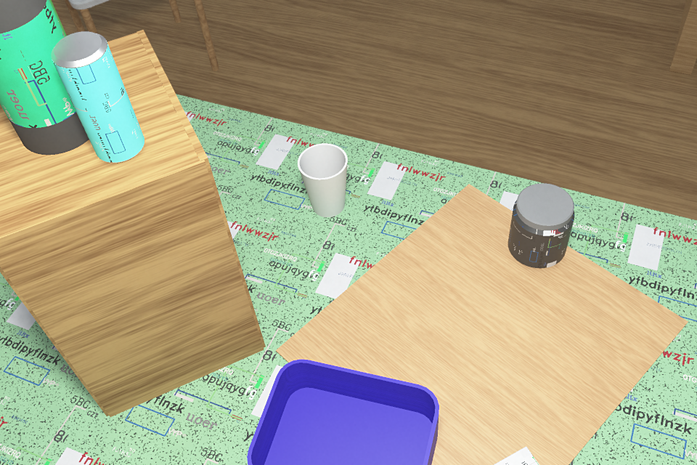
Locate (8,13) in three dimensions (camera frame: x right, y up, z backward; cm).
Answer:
(-30.8, 19.9, -67.8)

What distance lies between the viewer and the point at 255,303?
44.91 inches

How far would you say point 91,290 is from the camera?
845mm

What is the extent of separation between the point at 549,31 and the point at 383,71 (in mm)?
671

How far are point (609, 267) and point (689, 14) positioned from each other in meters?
1.75

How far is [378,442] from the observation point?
0.98 metres

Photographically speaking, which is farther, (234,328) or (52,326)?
(234,328)

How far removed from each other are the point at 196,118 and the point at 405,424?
72.8cm

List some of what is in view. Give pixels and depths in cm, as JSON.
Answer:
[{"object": "cup", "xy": [327, 189], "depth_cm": 117.2}]

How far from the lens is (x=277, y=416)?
0.99 meters

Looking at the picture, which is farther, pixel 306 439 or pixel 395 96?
pixel 395 96

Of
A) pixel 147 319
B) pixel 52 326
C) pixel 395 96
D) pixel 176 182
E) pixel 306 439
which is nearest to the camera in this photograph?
pixel 176 182

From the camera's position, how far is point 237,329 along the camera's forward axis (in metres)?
1.02

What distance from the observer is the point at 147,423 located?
1.03 meters

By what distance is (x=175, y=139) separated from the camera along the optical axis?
2.656ft

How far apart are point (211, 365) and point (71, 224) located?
14.25 inches

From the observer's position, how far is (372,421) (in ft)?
3.28

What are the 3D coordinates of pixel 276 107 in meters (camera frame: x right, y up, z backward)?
(-0.263, 0.457, -2.727)
